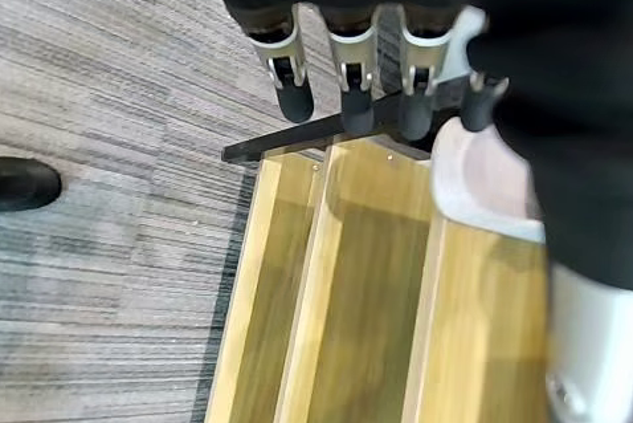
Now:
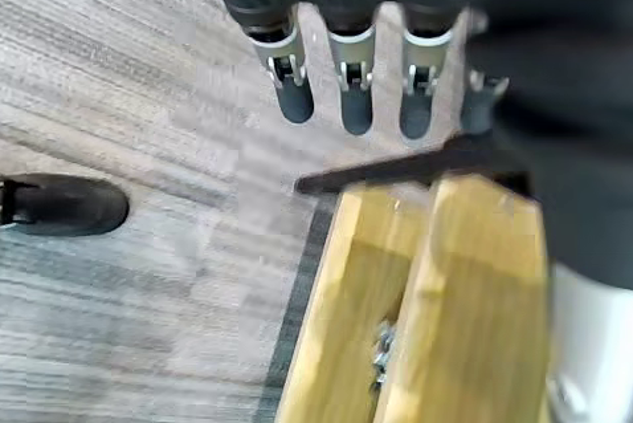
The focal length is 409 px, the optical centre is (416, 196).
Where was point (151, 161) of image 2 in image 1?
[78, 139]
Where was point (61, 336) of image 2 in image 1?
[14, 298]
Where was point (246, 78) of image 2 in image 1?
[165, 58]
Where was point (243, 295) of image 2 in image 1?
[181, 254]
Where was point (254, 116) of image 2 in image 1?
[176, 92]
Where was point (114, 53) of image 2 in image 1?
[31, 40]
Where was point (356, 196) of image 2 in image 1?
[276, 161]
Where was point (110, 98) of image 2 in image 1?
[31, 82]
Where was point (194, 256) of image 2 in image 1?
[130, 223]
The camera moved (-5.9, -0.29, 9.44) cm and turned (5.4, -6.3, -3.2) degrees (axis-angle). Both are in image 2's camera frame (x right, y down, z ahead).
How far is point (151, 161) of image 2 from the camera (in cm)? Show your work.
Same point in image 1: (78, 139)
Lens distortion: small
Corrected for the turn = (78, 139) rotated by (-5.4, 6.3, 3.2) degrees = (153, 165)
Parallax in y = 165 - 161 = 4 px, too small to triangulate
Estimated depth ≈ 48.6 cm
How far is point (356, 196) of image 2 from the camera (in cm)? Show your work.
Same point in image 1: (276, 161)
Lens distortion: small
Corrected for the turn = (276, 161) rotated by (-5.4, 6.3, 3.2) degrees = (326, 194)
Parallax in x = 326 - 356 = -30 px
Pixels from centre = 326 - 416 = -90 px
Depth = (focal length × move right - pixels from centre × move ahead) / parallax = (409 × (-5.9) - (-90) × 9.44) / (-30) = (-2413.1 - (-849.6)) / (-30) = -1563.5 / (-30) = 52.1 cm
